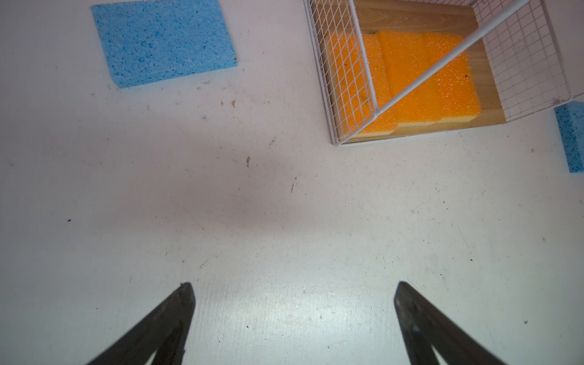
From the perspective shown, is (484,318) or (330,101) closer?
(330,101)

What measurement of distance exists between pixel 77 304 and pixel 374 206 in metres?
0.303

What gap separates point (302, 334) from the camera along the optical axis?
8.34 inches

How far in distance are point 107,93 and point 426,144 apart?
0.386m

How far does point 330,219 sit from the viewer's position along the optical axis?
0.238 metres

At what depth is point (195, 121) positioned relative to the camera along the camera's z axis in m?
0.218

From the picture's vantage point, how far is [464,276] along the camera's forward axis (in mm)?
272

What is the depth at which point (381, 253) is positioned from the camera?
24.7 centimetres

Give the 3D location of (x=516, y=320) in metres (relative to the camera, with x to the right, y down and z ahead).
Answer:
(0.309, 0.184, 0.282)

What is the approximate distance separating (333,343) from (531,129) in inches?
18.21

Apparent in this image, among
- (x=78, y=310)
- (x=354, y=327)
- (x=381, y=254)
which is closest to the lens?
(x=78, y=310)

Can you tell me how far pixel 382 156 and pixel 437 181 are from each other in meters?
0.091

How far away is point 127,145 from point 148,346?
193mm

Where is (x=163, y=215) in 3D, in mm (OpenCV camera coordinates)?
(-126, 33, 197)

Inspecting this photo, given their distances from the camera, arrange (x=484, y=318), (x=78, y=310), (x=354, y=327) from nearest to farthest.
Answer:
(x=78, y=310), (x=354, y=327), (x=484, y=318)

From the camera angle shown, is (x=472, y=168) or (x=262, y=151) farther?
(x=472, y=168)

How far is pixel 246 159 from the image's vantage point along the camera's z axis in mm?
225

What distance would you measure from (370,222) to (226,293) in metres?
0.177

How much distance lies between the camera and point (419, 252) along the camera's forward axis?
10.26 inches

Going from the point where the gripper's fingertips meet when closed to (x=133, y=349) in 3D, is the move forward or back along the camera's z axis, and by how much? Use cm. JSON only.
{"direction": "back", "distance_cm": 3.3}

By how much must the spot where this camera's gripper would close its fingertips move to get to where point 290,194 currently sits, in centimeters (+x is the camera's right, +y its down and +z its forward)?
(-0.3, -3.5, 13.7)

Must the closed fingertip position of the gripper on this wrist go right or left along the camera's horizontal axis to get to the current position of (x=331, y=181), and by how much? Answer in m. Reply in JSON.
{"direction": "right", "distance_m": 0.045}

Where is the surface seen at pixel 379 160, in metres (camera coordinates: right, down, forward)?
(0.111, -0.023, 0.267)

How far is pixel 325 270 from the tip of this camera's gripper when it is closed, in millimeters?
145

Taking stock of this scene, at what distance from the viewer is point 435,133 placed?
0.972 ft

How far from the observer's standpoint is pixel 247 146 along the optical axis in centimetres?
22.7
